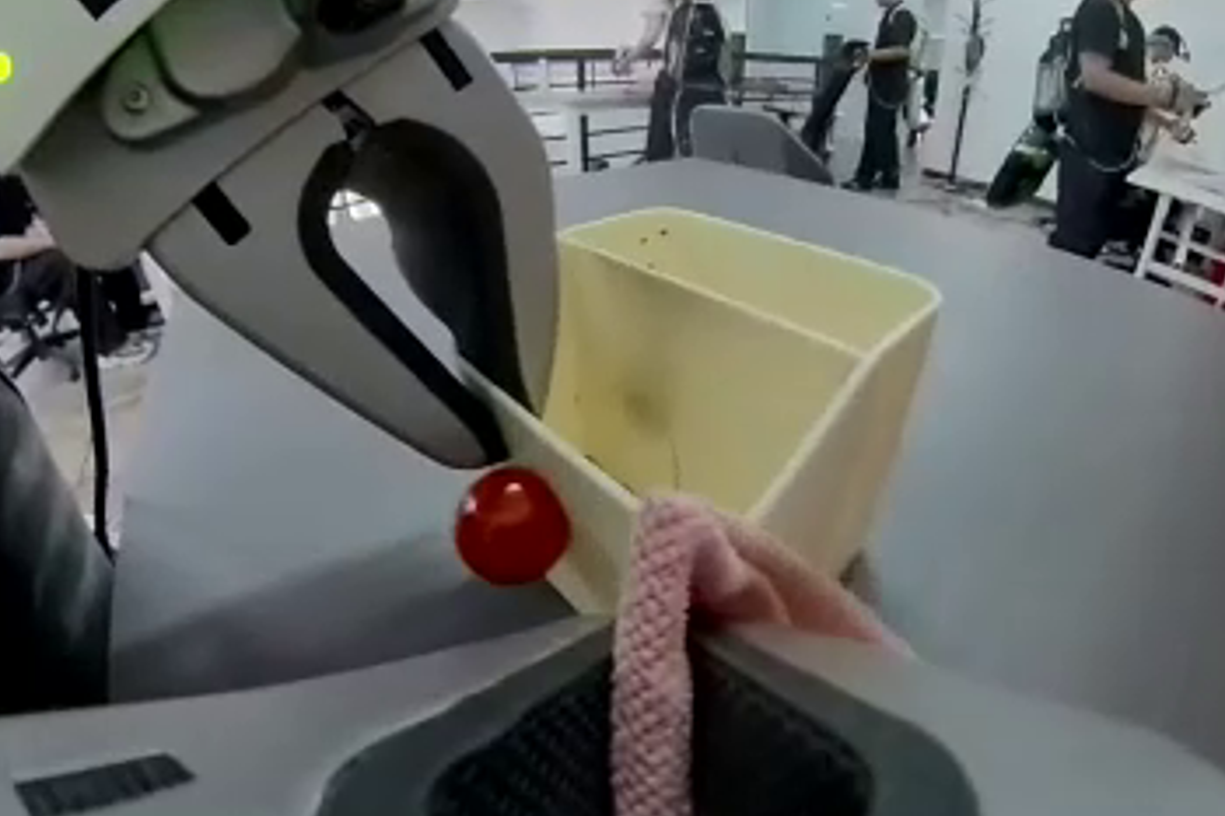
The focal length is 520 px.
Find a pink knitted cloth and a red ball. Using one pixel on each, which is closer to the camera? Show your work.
Pink knitted cloth: at (659, 761), depth ≈ 7.6 cm
Red ball: at (512, 523), depth ≈ 11.9 cm
Depths: 7.6 < 11.9
Closer: pink knitted cloth
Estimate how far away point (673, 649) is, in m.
0.084
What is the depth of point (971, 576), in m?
0.177
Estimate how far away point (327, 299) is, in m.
0.106
